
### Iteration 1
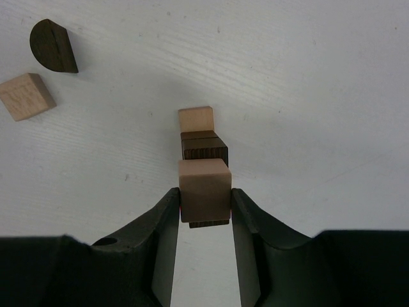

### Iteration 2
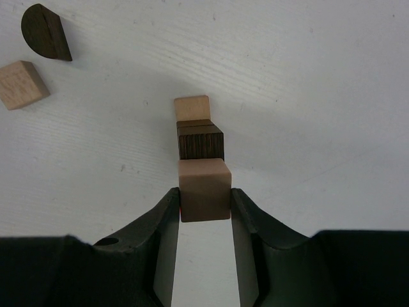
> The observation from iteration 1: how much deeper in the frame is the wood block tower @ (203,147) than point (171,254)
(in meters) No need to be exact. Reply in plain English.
The depth gap between point (171,254) and the farther wood block tower @ (203,147) is 0.07 meters.
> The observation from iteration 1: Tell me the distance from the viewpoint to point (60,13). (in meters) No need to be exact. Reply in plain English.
The distance between the lens and point (60,13) is 0.19 meters.
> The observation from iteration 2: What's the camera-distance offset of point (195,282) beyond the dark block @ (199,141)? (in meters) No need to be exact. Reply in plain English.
The difference in camera distance, point (195,282) minus the dark block @ (199,141), is 0.12 meters.
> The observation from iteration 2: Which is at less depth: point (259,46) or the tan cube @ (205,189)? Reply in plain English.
When point (259,46) and the tan cube @ (205,189) are compared by distance to the camera, the closer is the tan cube @ (205,189).
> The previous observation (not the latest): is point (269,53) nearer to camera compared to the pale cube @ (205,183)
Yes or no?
No.
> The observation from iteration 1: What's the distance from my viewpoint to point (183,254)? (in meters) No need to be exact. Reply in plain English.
Relative to the camera, point (183,254) sits at a depth of 0.27 meters.
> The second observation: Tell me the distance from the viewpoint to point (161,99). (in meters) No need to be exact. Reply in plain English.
The camera sees point (161,99) at a depth of 0.22 meters.
